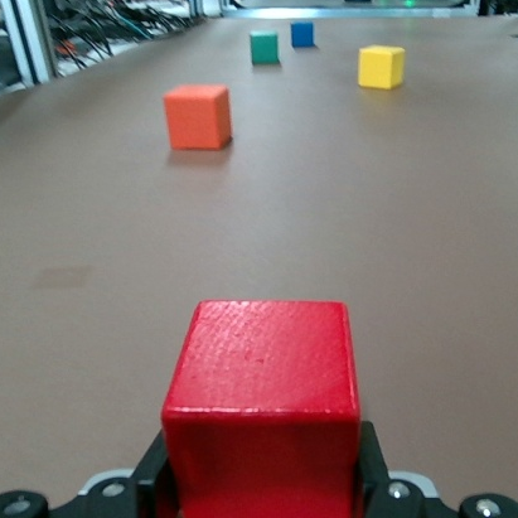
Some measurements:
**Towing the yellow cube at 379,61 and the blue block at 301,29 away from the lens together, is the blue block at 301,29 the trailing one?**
No.

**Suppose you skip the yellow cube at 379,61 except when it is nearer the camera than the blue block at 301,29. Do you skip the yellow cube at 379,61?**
No.

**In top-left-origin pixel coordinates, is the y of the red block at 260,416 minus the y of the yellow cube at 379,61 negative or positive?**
Positive.

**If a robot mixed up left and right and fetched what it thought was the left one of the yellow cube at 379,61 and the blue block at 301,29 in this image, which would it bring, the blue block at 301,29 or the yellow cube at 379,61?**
The yellow cube.

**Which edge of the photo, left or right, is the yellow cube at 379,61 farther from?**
Left.

